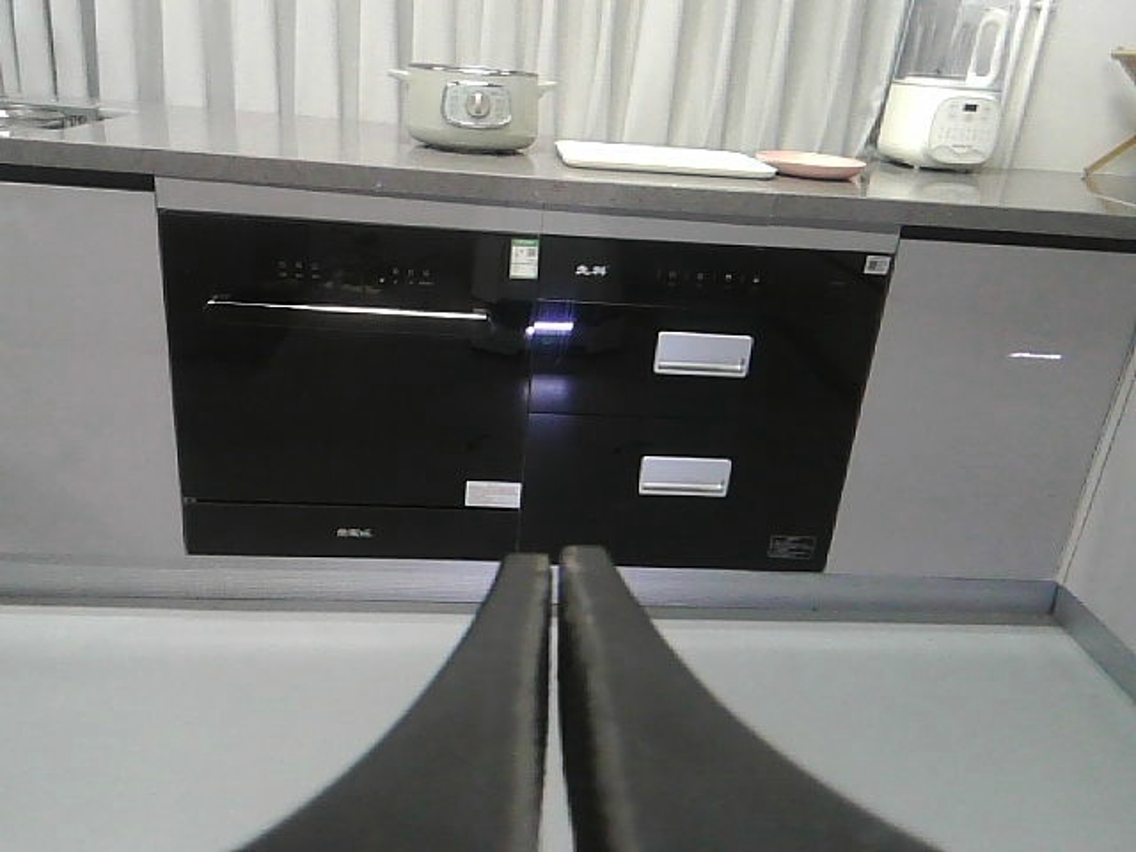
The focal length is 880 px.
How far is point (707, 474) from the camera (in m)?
1.585
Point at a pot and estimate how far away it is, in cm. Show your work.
Position in the image: (464, 107)
Edges: (469, 150), (473, 67)
Span in pixels = √((473 − 469)² + (150 − 67)²) = 83 px
True span ≈ 13.5 cm
Distance from the camera = focal length × true span ÷ span in pixels = 880 × 13.5 ÷ 83 = 143.1 cm
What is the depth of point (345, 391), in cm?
146.4
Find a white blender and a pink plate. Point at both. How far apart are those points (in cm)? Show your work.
White blender: pixel (945, 96), depth ≈ 175.4 cm
Pink plate: pixel (787, 160), depth ≈ 166.9 cm
Offset across the image ≈ 36.8 cm
Depth offset = 175.4 − 166.9 = 8.5 cm
Straight-line distance = √(offset across the image² + depth offset²) = √(36.8² + 8.5²) = 37.8 cm
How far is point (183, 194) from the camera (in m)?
1.326
